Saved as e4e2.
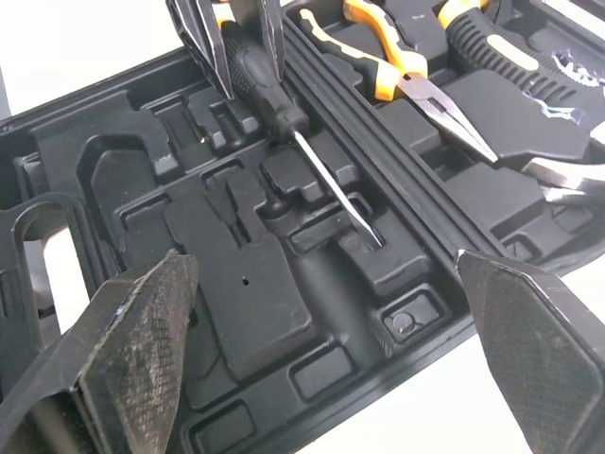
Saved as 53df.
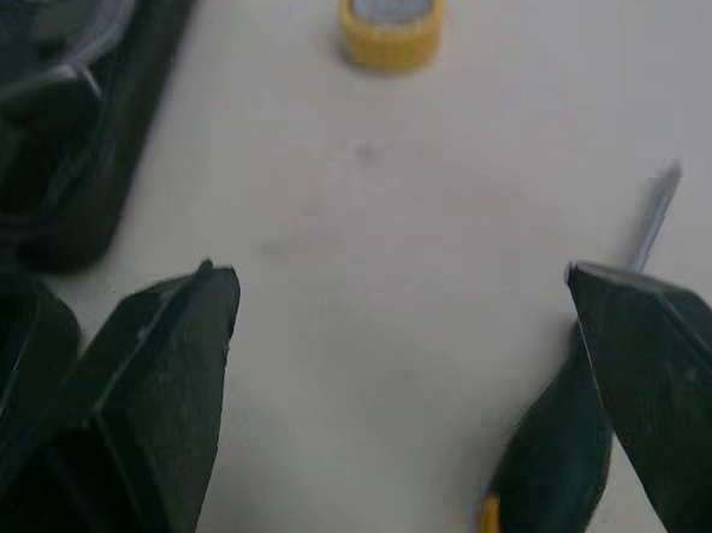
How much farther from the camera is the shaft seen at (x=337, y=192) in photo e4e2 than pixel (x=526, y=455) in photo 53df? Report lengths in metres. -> 0.052 meters
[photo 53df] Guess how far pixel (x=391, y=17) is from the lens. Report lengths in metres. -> around 0.227 meters
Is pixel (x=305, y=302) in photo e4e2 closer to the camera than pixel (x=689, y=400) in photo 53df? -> no
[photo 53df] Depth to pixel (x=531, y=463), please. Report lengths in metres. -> around 0.127 meters
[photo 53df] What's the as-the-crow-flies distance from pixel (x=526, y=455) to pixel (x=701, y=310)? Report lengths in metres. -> around 0.080 meters
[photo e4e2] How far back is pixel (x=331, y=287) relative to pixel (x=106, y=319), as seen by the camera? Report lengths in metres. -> around 0.106 meters
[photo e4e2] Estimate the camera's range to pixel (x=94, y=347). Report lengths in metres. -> around 0.056 meters
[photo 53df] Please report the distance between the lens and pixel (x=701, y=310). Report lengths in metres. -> around 0.065 meters
